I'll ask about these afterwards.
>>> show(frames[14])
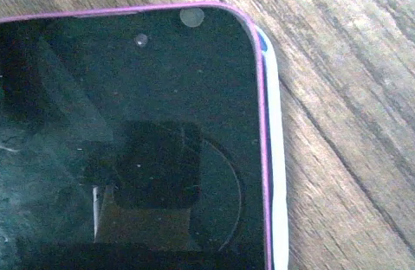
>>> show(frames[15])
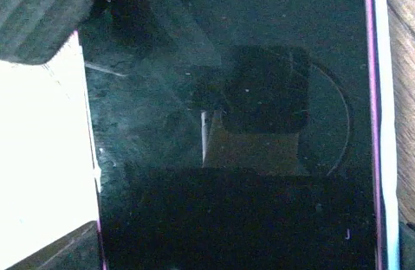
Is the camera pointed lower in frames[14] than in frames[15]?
no
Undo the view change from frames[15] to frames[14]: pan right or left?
left
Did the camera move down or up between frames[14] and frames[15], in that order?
down
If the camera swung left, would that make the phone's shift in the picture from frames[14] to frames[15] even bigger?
yes
